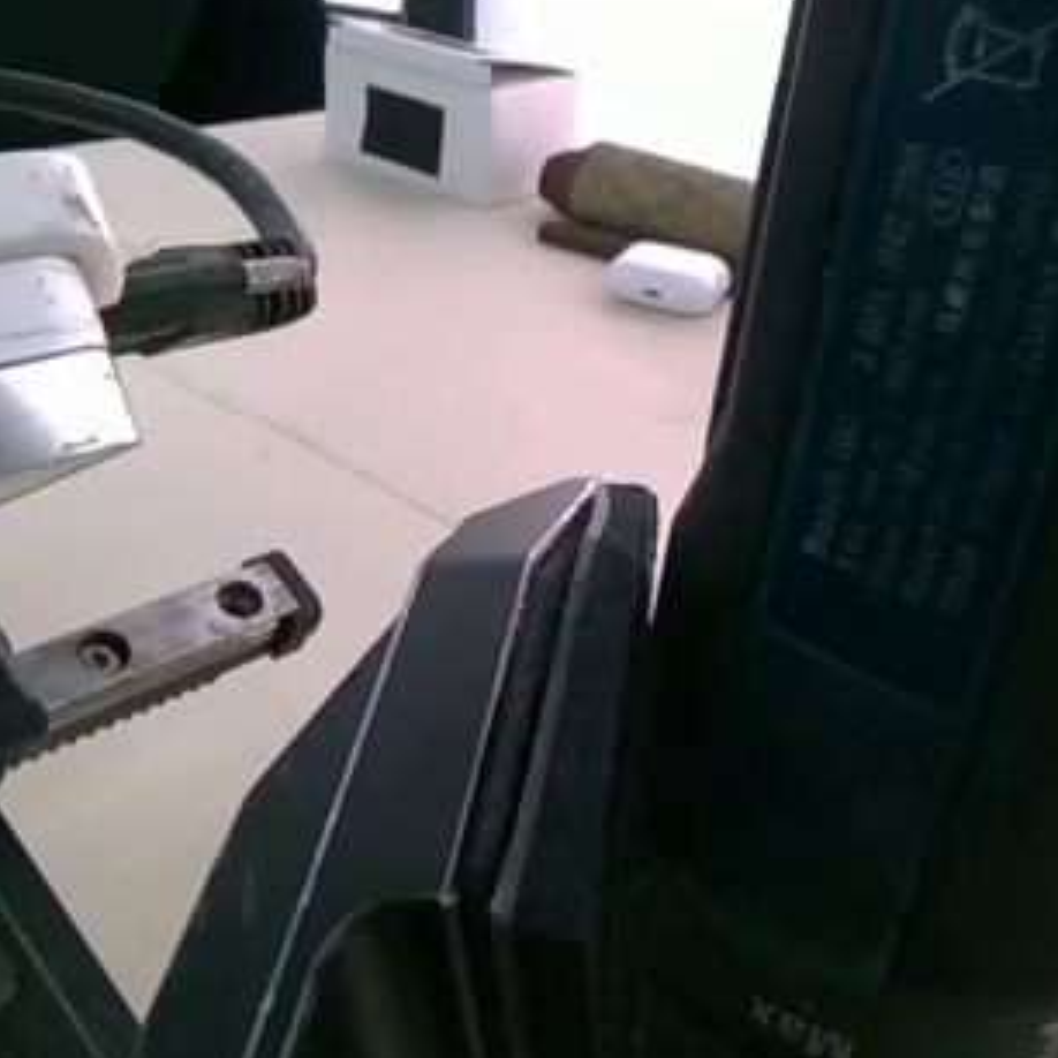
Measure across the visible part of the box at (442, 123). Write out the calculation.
True size: about 7.6 cm
Opposite edges: (426, 183), (463, 46)
Size in pixels = sqrt((463 - 426)^2 + (183 - 46)^2) = 142 px
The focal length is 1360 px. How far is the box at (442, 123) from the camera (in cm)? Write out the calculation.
Distance from the camera = focal length * true size / size in pixels = 1360 * 7.6 / 142 = 72.8 cm
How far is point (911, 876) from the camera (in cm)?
7.7
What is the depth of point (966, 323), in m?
0.066
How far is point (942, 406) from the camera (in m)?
0.067
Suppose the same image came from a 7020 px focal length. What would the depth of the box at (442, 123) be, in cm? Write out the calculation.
Distance from the camera = focal length * true size / size in pixels = 7020 * 7.6 / 142 = 375.7 cm
